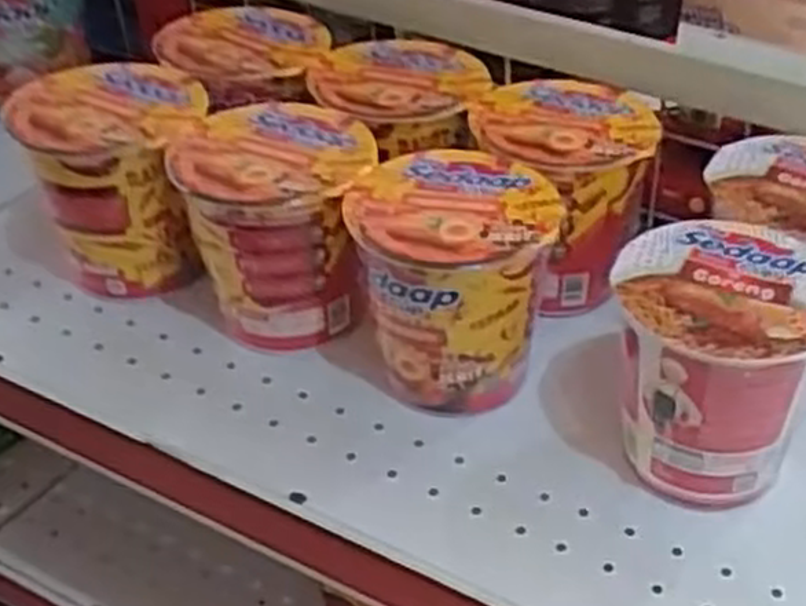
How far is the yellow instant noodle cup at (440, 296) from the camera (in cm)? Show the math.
Edges: (453, 148), (453, 413)
Actual size ≈ 14.1 cm
Size in the image = 413 − 148 = 265 px
Focal length ≈ 1070 px
Depth = focal length × actual size ÷ size in the image = 1070 × 14.1 ÷ 265 = 56.9 cm
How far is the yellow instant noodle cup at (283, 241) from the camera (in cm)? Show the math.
Edges: (271, 101), (271, 349)
Actual size ≈ 13.8 cm
Size in the image = 349 − 101 = 248 px
Depth = focal length × actual size ÷ size in the image = 1070 × 13.8 ÷ 248 = 59.5 cm
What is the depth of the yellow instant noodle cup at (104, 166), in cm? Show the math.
Edges: (108, 62), (108, 296)
Actual size ≈ 13.7 cm
Size in the image = 296 − 62 = 234 px
Depth = focal length × actual size ÷ size in the image = 1070 × 13.7 ÷ 234 = 62.6 cm
